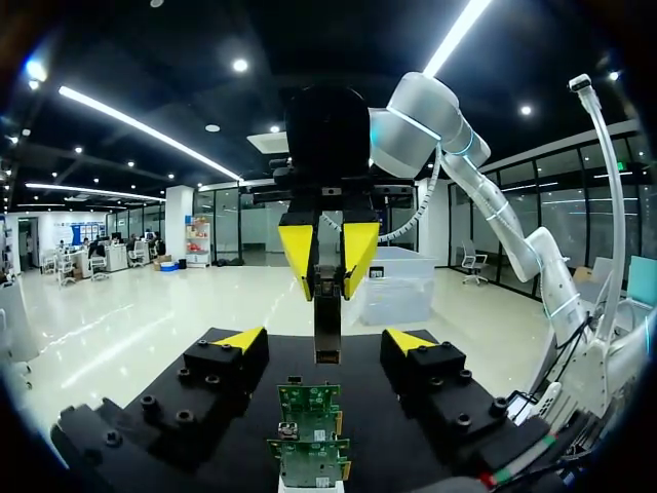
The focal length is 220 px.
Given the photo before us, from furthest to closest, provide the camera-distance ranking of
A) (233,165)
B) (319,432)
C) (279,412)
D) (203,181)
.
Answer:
(203,181) > (233,165) > (279,412) > (319,432)

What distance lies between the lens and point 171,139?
2185mm

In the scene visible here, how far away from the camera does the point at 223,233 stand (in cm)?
540.9

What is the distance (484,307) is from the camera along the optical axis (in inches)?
106.95

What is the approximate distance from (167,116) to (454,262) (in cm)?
698.5

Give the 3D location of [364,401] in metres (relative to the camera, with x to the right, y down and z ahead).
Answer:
(0.064, 0.284, 0.331)

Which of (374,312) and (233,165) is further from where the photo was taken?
(233,165)

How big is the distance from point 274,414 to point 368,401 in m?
0.174

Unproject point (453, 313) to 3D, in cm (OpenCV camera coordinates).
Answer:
(175.1, 90.9, 264.4)

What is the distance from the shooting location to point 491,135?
247.1 centimetres

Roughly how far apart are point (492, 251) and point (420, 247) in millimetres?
1965

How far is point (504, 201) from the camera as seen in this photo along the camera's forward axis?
455 millimetres

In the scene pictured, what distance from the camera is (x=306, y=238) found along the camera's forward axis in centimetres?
12.8

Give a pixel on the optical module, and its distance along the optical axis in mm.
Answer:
(326, 323), 106 mm

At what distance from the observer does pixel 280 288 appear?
3781 mm

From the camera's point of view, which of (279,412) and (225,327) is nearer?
(279,412)

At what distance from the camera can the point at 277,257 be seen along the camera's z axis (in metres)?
5.537

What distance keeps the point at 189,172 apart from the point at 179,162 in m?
0.706
